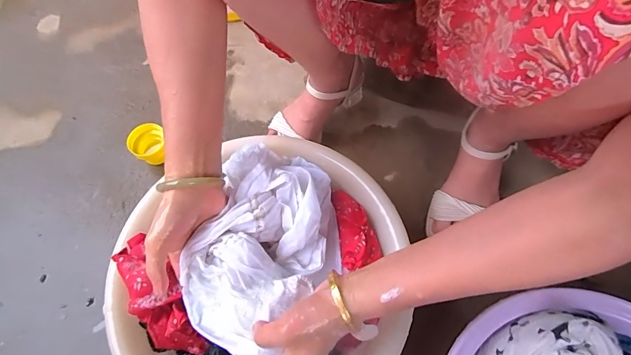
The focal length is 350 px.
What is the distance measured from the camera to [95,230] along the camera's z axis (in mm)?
528

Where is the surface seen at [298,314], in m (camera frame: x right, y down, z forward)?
(-0.014, 0.114, 0.284)

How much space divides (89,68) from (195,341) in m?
0.59

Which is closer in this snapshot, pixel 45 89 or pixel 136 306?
pixel 136 306

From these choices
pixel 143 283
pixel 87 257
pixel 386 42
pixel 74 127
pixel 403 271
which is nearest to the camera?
pixel 403 271

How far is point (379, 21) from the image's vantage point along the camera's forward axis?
0.44 metres

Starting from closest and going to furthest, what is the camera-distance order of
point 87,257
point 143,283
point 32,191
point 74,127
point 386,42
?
point 143,283 → point 386,42 → point 87,257 → point 32,191 → point 74,127

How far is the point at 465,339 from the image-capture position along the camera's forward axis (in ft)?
1.17

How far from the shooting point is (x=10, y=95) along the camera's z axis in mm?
654

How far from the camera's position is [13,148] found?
59.3 centimetres

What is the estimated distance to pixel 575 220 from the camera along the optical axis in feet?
0.71

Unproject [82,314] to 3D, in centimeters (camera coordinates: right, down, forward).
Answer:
(-32.9, 19.2, 47.2)

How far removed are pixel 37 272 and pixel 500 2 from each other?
63.7cm

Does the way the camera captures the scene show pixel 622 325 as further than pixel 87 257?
No

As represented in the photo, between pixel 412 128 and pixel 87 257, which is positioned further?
pixel 412 128

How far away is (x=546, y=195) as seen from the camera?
246 mm

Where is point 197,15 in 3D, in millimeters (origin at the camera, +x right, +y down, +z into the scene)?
(-104, -142, 304)

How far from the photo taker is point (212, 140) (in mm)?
344

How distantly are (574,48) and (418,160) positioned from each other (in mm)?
436

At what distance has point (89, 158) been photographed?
23.04 inches

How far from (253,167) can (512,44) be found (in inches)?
10.48

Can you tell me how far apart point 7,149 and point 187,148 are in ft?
1.62

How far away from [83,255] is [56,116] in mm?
289
